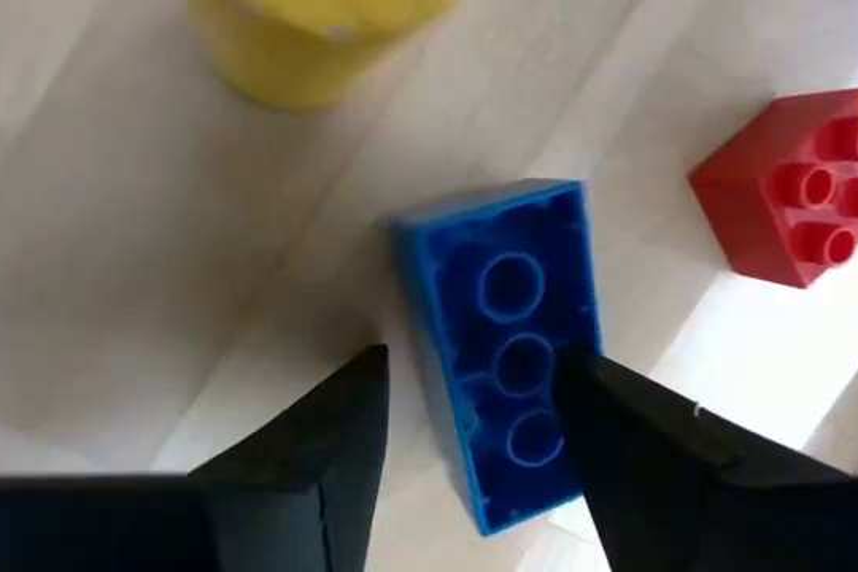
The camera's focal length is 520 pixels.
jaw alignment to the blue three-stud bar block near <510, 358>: Right by 7 mm, then up by 9 mm.
